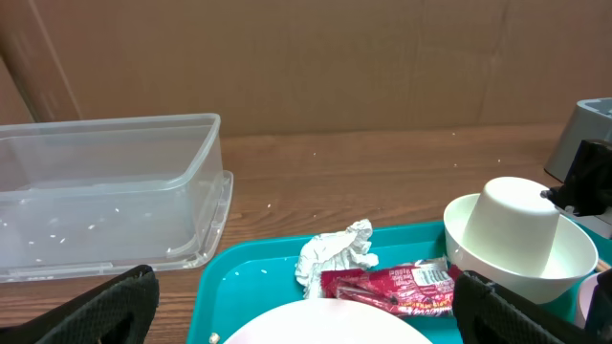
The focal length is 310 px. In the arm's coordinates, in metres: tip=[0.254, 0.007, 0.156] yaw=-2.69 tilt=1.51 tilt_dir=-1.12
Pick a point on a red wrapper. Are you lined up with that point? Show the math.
Red wrapper: pixel (406, 290)
Going straight down, the gripper lands: below the image
Gap right in the image ≈ 0.085 m
Gap up in the image ≈ 0.119 m
Image right, in the arm's axes = (cos(yaw), sin(yaw)) = (cos(-2.69), sin(-2.69)) = (-0.900, -0.436)
Image up, in the arm's axes = (-sin(yaw), cos(yaw)) = (0.436, -0.900)
Move = gap right × image right + gap up × image up = 0.085 × (-0.900, -0.436) + 0.119 × (0.436, -0.900) = (-0.025, -0.144) m
New position = tip + move = (0.254, 0.007) + (-0.025, -0.144) = (0.229, -0.137) m
Distance to move = √((-0.025)² + (-0.144)²) = 0.146 m
Lined up (within 0.02 m)? 0.146 ≥ 0.02, so no
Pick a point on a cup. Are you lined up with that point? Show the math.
Cup: pixel (511, 227)
Going straight down, the gripper lands: below the image
Gap right in the image ≈ 0.164 m
Gap up in the image ≈ 0.128 m
Image right, in the arm's axes = (cos(yaw), sin(yaw)) = (cos(-2.69), sin(-2.69)) = (-0.900, -0.436)
Image up, in the arm's axes = (-sin(yaw), cos(yaw)) = (0.436, -0.900)
Move = gap right × image right + gap up × image up = 0.164 × (-0.900, -0.436) + 0.128 × (0.436, -0.900) = (-0.092, -0.187) m
New position = tip + move = (0.254, 0.007) + (-0.092, -0.187) = (0.162, -0.180) m
Distance to move = √((-0.092)² + (-0.187)²) = 0.208 m
Lined up (within 0.02 m)? 0.208 ≥ 0.02, so no
